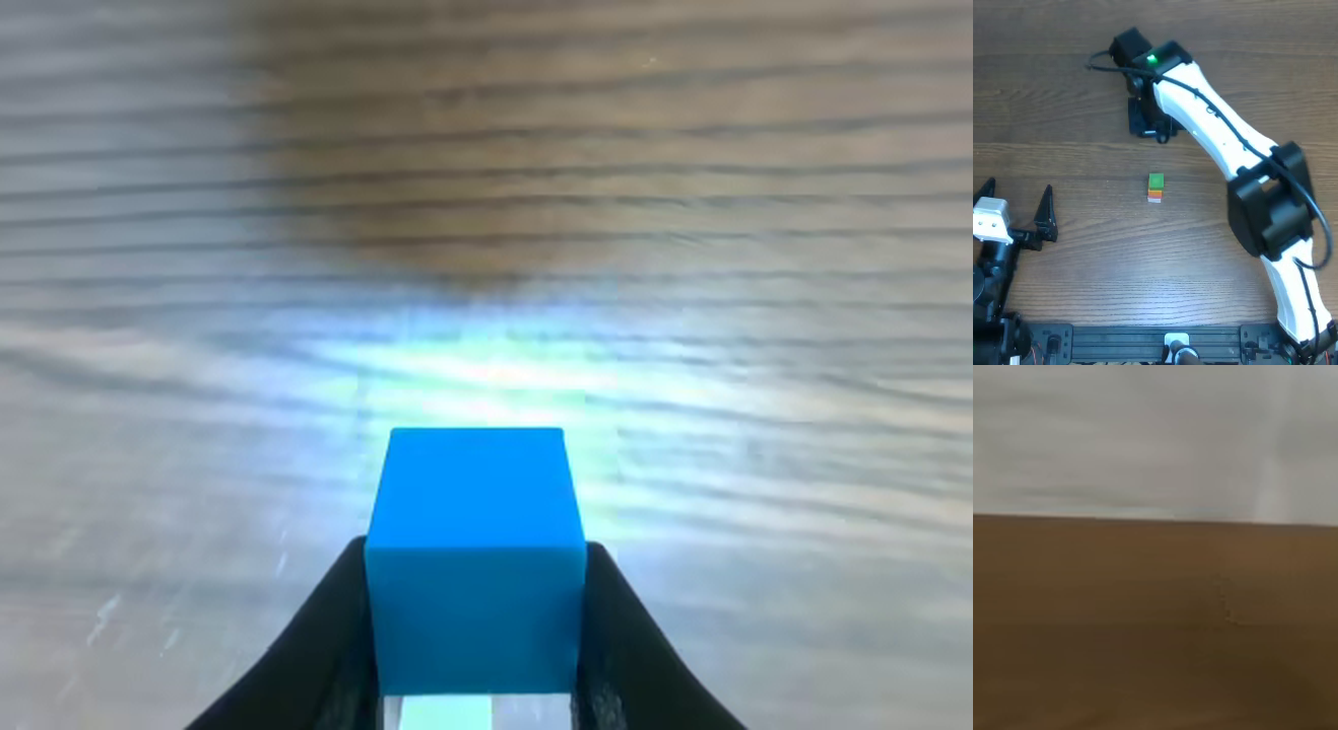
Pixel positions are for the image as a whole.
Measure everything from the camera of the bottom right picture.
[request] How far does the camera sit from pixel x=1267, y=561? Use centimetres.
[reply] 62.5 cm
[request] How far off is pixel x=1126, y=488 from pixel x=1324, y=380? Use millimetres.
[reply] 177 mm
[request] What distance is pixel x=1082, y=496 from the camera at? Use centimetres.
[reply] 65.0 cm
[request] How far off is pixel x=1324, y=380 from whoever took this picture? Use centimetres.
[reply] 65.1 cm
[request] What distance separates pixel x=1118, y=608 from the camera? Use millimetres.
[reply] 525 mm
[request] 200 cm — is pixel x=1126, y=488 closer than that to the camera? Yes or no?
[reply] Yes
